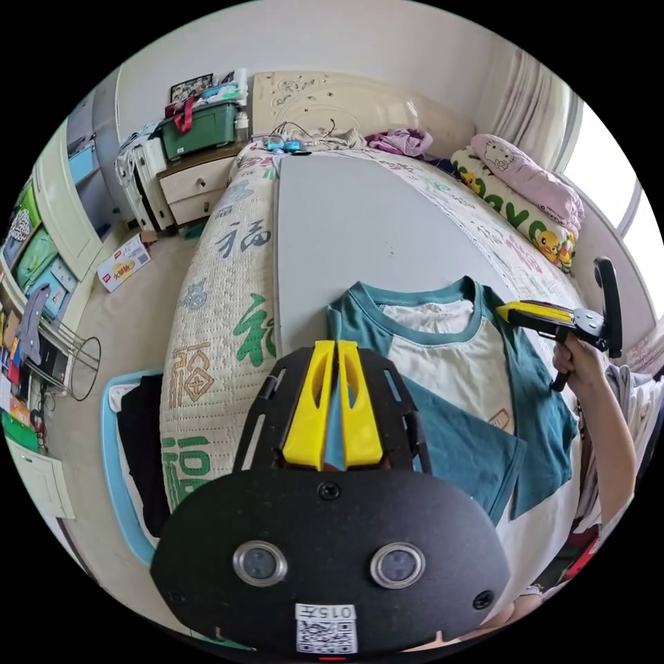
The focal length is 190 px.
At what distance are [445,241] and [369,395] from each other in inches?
16.21

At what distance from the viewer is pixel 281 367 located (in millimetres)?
97

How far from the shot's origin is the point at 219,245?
0.302 m

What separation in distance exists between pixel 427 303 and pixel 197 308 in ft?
1.028

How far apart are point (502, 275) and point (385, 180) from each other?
48.6cm

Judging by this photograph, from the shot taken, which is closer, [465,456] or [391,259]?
[465,456]

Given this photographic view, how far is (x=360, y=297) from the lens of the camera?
0.216 m

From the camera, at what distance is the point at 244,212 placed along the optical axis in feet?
1.171

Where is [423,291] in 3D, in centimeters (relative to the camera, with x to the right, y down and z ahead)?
(12.6, -6.5, 25.3)

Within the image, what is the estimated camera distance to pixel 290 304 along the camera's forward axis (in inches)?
8.61

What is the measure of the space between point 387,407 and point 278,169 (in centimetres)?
79.6

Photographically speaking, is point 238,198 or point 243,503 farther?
point 238,198

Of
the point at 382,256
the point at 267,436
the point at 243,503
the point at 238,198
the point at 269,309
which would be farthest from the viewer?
the point at 238,198

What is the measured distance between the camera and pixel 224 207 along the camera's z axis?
0.378 m

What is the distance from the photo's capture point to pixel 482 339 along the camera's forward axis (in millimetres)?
220

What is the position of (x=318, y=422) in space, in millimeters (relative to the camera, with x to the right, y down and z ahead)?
(-6, 33, 72)

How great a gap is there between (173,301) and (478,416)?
1.138 m

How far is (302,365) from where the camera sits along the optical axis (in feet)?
0.325

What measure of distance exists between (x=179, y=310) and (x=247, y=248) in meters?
0.152

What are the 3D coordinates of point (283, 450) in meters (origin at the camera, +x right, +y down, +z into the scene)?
(-0.018, 0.040, 0.061)

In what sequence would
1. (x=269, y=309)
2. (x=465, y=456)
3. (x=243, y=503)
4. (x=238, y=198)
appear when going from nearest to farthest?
(x=243, y=503) < (x=465, y=456) < (x=269, y=309) < (x=238, y=198)

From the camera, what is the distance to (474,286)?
25.7 cm

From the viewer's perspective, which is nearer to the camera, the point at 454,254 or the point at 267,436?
the point at 267,436
